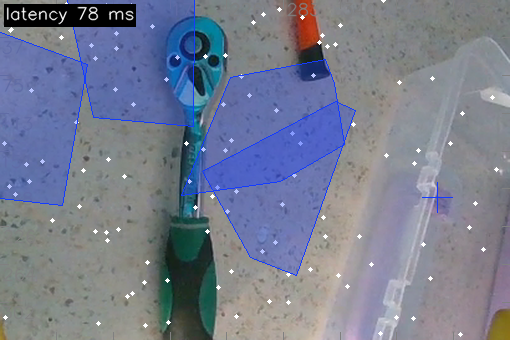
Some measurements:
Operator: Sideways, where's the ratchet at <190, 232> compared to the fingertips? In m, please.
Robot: 0.022 metres left, more or less.
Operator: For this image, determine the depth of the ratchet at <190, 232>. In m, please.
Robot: 0.201 metres from the camera.
